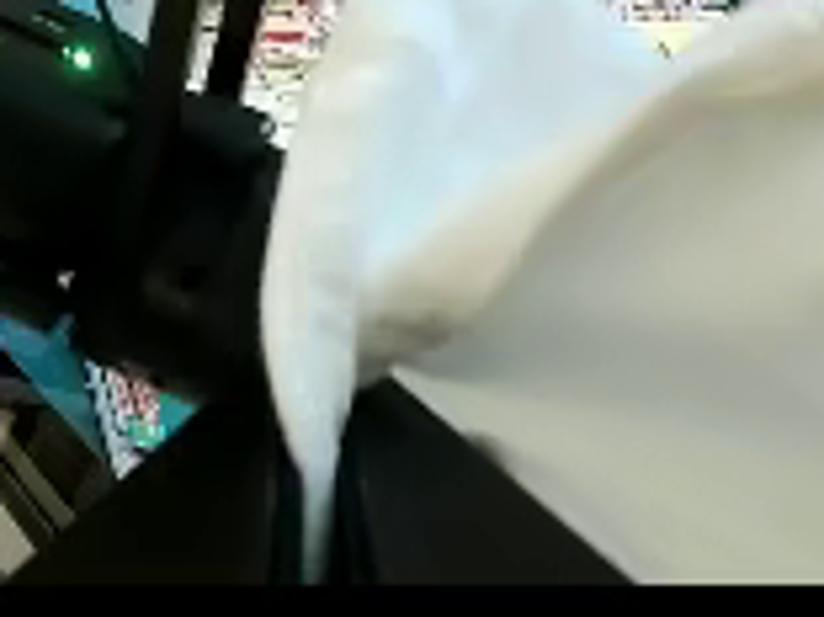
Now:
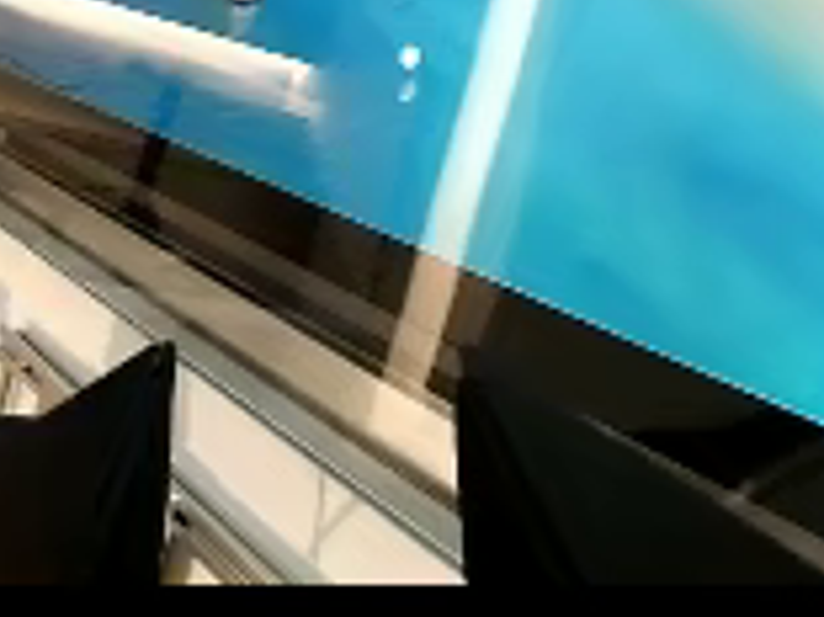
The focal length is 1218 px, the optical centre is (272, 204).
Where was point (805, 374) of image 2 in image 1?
out of view
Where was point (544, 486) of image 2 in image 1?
on the gripper
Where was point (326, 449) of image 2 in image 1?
out of view
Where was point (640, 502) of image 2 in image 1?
on the gripper
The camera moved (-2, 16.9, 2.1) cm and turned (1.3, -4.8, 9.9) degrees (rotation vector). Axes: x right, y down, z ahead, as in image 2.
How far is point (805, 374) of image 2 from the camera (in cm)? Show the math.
Same point in image 1: out of view, so can't triangulate
Depth ≈ 34.9 cm
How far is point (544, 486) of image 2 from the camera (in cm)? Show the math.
Same point in image 1: it moves with the camera, so can't triangulate
Depth ≈ 12.3 cm
